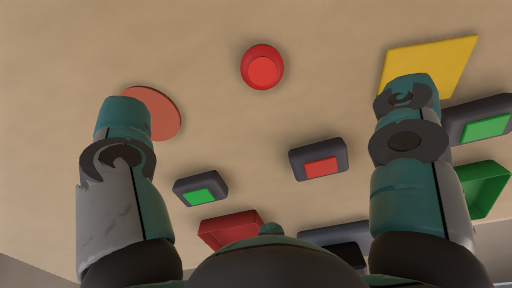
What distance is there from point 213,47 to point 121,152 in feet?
0.674

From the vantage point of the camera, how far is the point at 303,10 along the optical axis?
0.705 ft

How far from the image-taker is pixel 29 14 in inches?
8.58

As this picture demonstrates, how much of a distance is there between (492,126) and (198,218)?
20.83 inches

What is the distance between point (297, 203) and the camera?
42.3 centimetres

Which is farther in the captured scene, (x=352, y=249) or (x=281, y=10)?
(x=352, y=249)

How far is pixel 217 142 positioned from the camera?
32.4cm

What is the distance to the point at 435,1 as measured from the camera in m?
0.210

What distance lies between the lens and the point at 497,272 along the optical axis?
2.381 meters

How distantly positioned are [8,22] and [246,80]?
0.902 ft

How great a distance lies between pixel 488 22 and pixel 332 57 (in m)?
0.170

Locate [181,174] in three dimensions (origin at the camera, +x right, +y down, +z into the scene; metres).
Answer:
(-0.140, 0.057, 0.370)

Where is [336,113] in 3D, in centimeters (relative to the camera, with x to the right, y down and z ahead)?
(11.9, -4.5, 29.1)

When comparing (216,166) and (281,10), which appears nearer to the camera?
(281,10)

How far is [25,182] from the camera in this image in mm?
385

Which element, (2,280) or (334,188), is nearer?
(334,188)

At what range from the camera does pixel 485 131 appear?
268 mm

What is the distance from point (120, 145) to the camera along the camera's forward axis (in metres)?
0.072

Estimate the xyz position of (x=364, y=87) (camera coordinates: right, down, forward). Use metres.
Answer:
(0.147, -0.077, 0.267)

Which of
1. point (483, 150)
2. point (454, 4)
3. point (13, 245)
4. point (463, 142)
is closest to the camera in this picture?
point (454, 4)

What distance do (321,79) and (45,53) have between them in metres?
0.347

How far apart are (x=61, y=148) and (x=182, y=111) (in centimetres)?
23.2

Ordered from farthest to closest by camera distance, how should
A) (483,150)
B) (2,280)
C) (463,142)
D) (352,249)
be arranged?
(2,280), (352,249), (483,150), (463,142)
